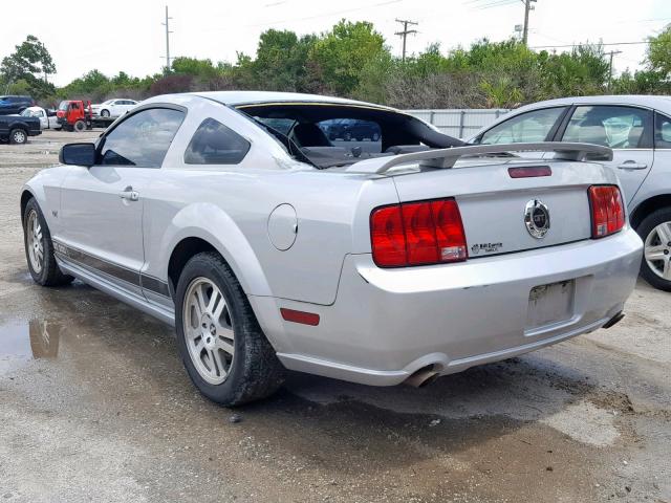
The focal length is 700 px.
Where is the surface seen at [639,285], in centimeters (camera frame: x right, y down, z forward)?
(267, 30, 611)

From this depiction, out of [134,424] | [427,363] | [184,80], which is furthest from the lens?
[184,80]

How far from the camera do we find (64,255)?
5125mm

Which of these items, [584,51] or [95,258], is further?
[584,51]

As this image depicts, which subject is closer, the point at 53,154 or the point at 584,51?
the point at 53,154

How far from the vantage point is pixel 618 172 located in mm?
5945

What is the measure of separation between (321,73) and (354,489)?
68907mm

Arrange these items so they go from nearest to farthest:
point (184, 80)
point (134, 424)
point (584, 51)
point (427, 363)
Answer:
point (427, 363) → point (134, 424) → point (584, 51) → point (184, 80)

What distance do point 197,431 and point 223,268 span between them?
0.76 metres

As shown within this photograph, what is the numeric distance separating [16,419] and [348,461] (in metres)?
1.64

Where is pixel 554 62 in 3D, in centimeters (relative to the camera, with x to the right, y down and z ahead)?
(928, -804, 2956)

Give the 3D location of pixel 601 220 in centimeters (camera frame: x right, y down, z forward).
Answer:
(130, -15, 340)

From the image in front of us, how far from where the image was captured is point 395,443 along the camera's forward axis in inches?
122

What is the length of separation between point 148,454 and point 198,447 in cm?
21

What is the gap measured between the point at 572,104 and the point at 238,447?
4.70 m

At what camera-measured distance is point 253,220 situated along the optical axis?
3.10m

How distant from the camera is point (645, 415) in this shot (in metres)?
3.44

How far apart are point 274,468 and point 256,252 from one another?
92 centimetres

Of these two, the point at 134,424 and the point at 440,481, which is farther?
the point at 134,424

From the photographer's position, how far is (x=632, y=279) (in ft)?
11.4

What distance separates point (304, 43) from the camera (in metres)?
79.3

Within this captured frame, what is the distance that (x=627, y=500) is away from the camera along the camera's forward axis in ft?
8.73

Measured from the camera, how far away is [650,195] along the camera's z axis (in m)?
5.78
